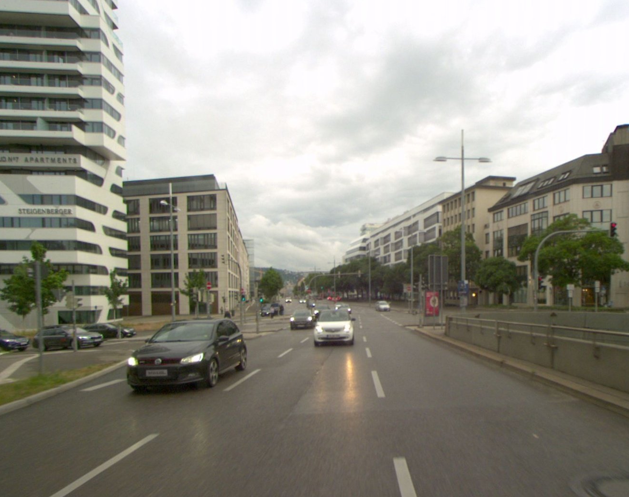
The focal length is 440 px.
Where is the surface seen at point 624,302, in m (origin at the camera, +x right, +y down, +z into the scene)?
(43.12, 7.25, 55.00)

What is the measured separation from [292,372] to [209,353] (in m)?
2.99

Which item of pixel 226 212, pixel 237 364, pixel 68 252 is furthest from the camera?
pixel 226 212

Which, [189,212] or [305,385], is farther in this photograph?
[189,212]

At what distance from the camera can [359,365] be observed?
1206cm

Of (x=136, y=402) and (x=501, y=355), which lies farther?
(x=501, y=355)

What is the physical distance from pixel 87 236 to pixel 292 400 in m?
65.5

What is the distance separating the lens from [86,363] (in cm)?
1611

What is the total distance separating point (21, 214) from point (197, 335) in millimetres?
63173

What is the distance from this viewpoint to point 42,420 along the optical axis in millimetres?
7489

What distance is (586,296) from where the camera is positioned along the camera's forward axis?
58201mm

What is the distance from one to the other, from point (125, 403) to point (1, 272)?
230ft

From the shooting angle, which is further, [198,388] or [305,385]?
[305,385]

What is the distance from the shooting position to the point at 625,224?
56061 mm

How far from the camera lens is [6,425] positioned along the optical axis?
23.7 ft

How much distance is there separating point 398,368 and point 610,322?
1432 centimetres

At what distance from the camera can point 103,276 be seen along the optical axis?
227 ft

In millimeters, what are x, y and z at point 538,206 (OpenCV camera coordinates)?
(36683, -6690, 68141)

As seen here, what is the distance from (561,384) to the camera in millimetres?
7195

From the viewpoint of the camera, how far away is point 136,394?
899 centimetres

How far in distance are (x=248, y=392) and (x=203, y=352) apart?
1220 millimetres

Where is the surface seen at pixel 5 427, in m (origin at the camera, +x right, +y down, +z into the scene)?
(-4.72, 2.81, 7.07)

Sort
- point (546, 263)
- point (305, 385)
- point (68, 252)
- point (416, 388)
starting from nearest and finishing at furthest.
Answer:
point (416, 388), point (305, 385), point (546, 263), point (68, 252)
